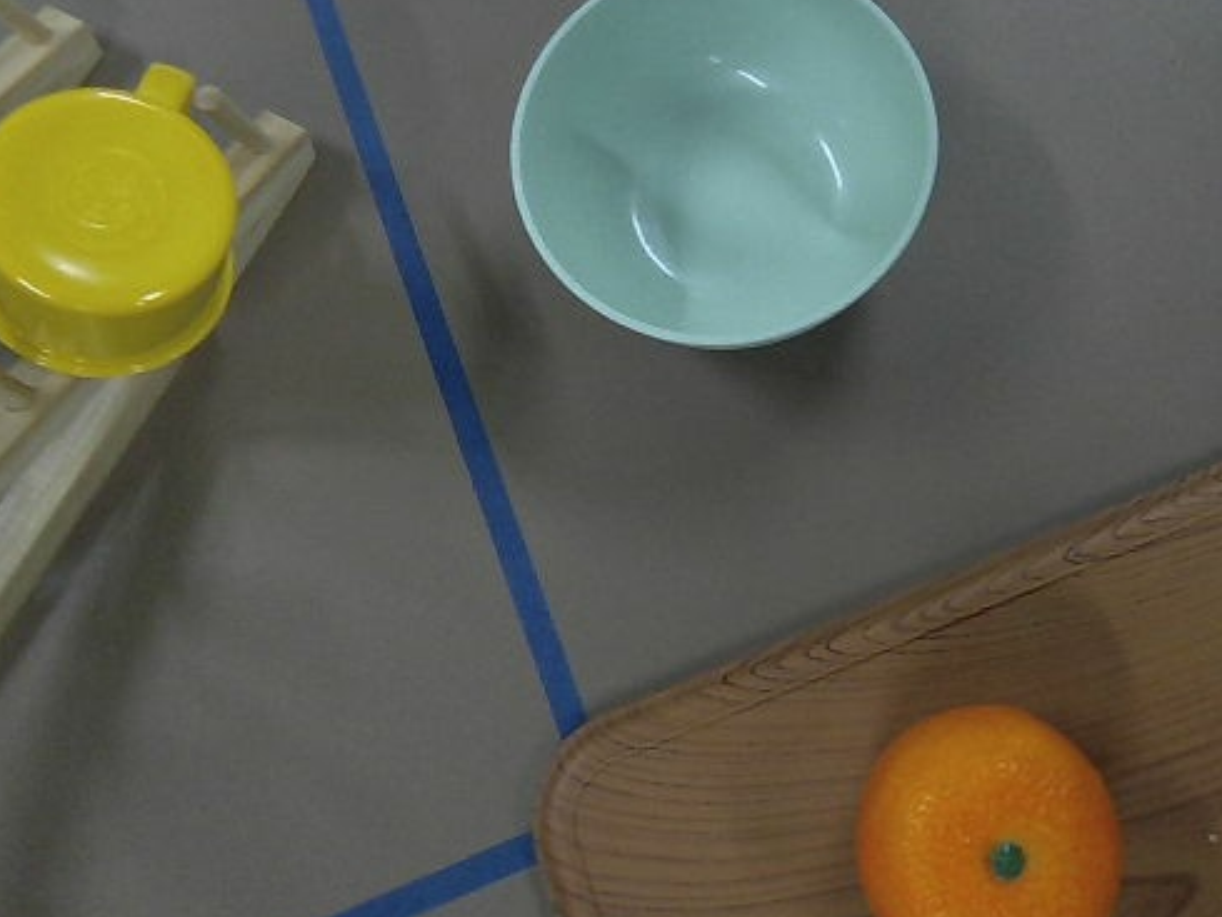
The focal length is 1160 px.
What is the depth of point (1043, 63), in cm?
42.9
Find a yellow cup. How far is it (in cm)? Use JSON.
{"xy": [103, 201], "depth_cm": 31.9}
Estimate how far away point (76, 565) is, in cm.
39.9
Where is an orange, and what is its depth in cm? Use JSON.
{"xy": [985, 833], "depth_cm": 30.5}
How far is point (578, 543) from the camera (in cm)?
39.2
